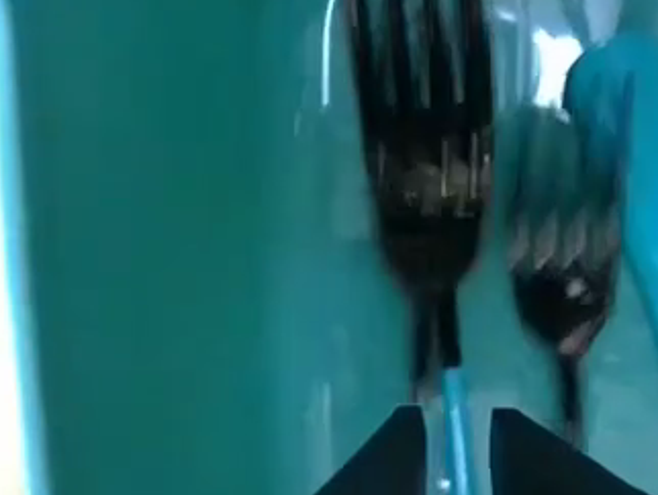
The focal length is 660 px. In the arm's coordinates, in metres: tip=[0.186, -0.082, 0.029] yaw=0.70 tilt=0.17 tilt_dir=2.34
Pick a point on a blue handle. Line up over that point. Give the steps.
Blue handle: at (452, 414)
Spot straight below the gripper: (447, 379)
Offset right in the picture ≈ 0.001 m
Offset up in the picture ≈ -0.007 m
Picture right, in the arm's axes = (cos(yaw), sin(yaw)) = (cos(0.70), sin(0.70)) = (0.765, 0.644)
Picture up, in the arm's axes = (-sin(yaw), cos(yaw)) = (-0.644, 0.765)
Move = offset right · picture right + offset up · picture up = 0.001 · (0.765, 0.644) + (-0.007) · (-0.644, 0.765) = (0.005, -0.005) m
New position = tip + move = (0.186, -0.082) + (0.005, -0.005) = (0.191, -0.087) m
Length of the move = √(0.005² + (-0.005)²) = 0.007 m
Already lined up (within 0.02 m)? 0.007 < 0.02, so yes
